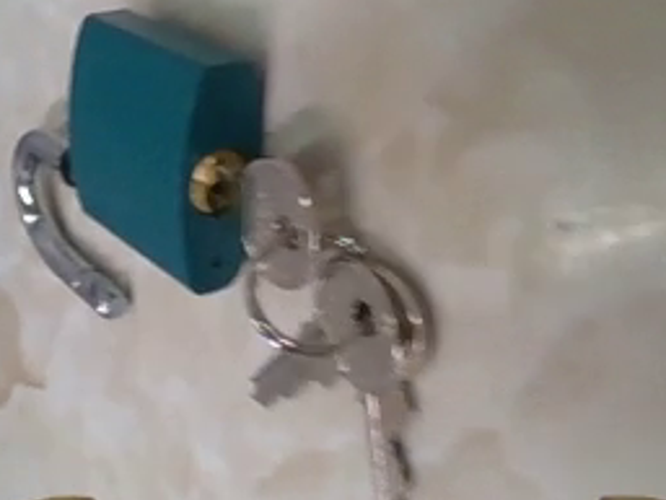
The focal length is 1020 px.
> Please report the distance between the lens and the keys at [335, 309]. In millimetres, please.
151
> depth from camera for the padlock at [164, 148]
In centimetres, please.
15.1
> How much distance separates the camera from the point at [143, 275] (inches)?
7.6
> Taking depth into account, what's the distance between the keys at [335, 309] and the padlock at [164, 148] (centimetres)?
3.5
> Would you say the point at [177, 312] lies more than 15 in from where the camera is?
no
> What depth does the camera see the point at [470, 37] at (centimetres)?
12.2
